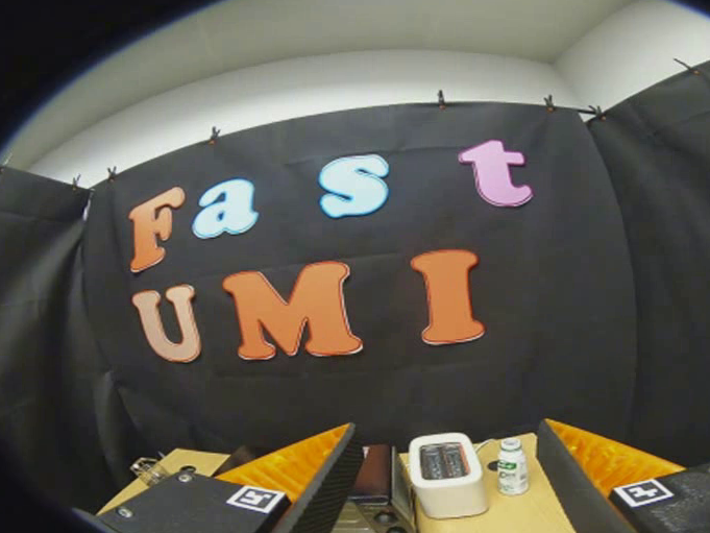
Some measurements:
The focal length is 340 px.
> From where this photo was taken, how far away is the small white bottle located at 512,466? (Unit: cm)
45.0
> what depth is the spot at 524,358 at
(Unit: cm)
76.6
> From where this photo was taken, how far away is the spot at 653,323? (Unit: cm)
66.9
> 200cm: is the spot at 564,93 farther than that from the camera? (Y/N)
N
